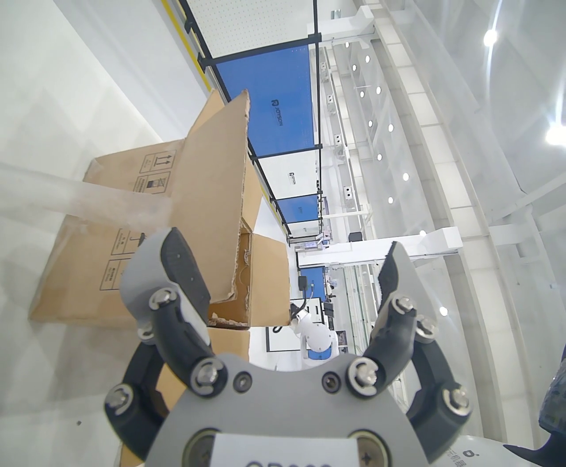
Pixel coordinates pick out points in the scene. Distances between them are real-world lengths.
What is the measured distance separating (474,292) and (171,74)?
18.751 feet

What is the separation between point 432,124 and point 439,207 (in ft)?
6.329

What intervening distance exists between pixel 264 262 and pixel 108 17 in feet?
5.122

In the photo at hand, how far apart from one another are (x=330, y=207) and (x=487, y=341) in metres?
4.671

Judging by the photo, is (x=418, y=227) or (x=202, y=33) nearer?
(x=202, y=33)

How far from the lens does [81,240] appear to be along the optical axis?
252mm

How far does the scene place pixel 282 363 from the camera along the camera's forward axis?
141.21 inches

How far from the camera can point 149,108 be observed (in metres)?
1.269

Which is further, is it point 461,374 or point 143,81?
point 461,374

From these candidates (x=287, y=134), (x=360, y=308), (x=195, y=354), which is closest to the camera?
(x=195, y=354)

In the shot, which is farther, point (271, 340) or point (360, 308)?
point (360, 308)

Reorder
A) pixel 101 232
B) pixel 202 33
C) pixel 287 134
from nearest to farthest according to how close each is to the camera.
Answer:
pixel 101 232
pixel 202 33
pixel 287 134

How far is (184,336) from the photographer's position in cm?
7.0

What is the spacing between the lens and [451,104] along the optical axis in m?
4.360

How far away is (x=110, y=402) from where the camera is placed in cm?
6.1

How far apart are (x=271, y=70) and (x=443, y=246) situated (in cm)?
446.3

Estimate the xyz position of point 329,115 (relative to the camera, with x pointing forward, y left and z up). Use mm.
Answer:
(6500, -1276, 3673)

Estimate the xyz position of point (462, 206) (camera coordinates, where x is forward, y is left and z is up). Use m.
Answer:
(4.307, -3.672, 0.574)

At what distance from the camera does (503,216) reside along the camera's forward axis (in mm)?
3818

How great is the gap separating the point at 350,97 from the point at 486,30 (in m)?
4.146

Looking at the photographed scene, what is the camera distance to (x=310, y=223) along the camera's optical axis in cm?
529.9

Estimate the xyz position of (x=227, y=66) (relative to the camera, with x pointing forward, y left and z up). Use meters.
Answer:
(2.017, 0.606, 1.647)

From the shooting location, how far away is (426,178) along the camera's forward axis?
5.006m
